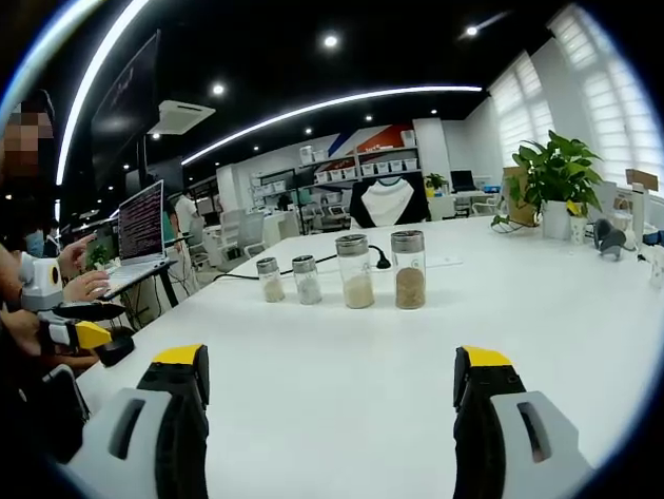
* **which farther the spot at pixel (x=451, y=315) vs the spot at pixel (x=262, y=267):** the spot at pixel (x=262, y=267)
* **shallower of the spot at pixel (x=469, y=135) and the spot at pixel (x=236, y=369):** the spot at pixel (x=236, y=369)
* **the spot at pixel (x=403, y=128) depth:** 468.1cm
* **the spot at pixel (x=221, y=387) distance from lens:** 21.9cm
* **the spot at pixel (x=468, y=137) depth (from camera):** 417.6cm
